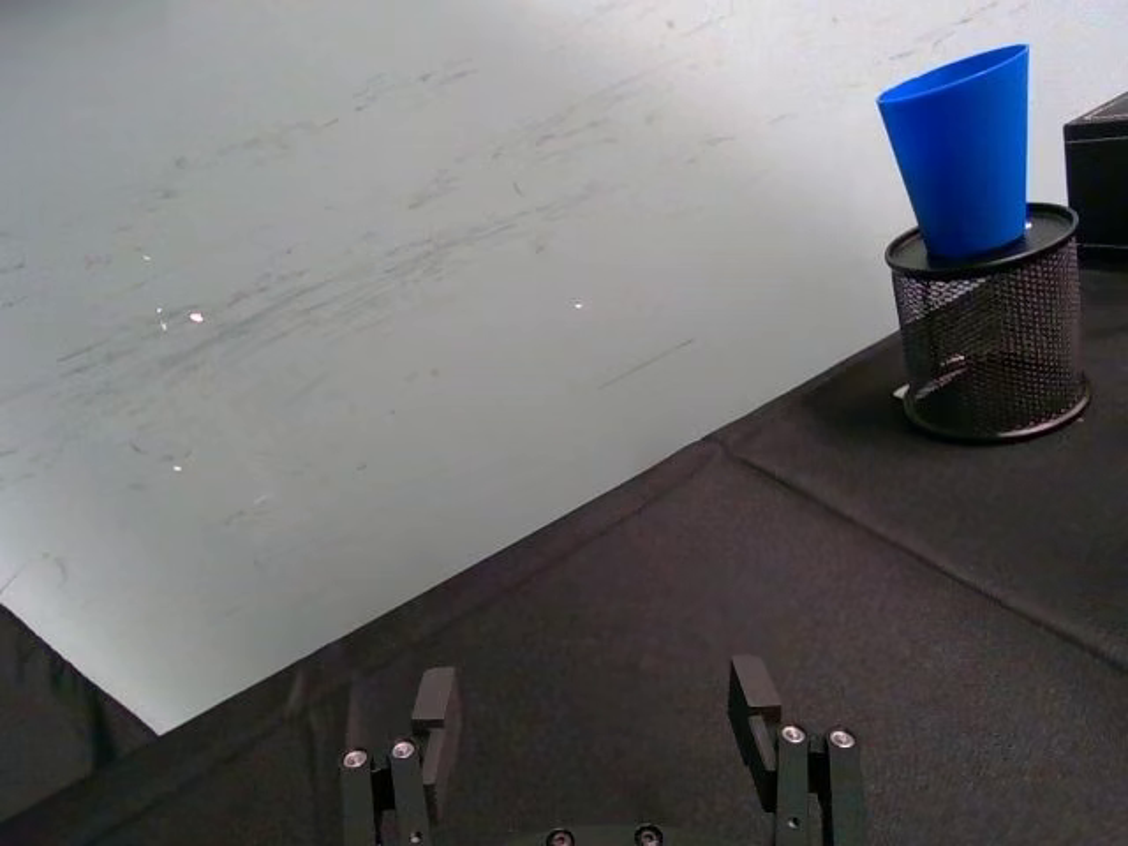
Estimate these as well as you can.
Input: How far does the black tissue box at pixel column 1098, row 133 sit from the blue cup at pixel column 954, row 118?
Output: Approximately 23.7 centimetres
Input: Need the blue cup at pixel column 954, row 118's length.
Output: Approximately 9.3 centimetres
